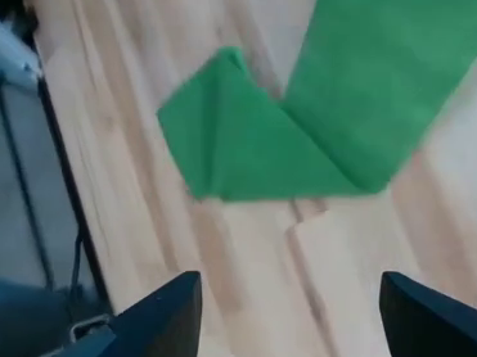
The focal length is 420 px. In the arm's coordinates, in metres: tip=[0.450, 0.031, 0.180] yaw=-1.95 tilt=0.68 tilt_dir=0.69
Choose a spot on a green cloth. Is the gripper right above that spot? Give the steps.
Green cloth: pixel (396, 35)
Where the gripper would land: (441, 235)
Gap right in the picture ≈ -0.028 m
Gap up in the picture ≈ 0.127 m
Picture right, in the arm's axes = (cos(yaw), sin(yaw)) = (cos(-1.95), sin(-1.95)) = (-0.370, -0.929)
Picture up, in the arm's axes = (-sin(yaw), cos(yaw)) = (0.929, -0.370)
Move = gap right · picture right + gap up · picture up = -0.028 · (-0.370, -0.929) + 0.127 · (0.929, -0.370) = (0.128, -0.021) m
Goal = tip + move = (0.450, 0.031) + (0.128, -0.021) = (0.578, 0.010) m
Distance to move = √(0.128² + (-0.021)²) = 0.130 m
Lined up (within 0.02 m)? 0.130 ≥ 0.02, so no
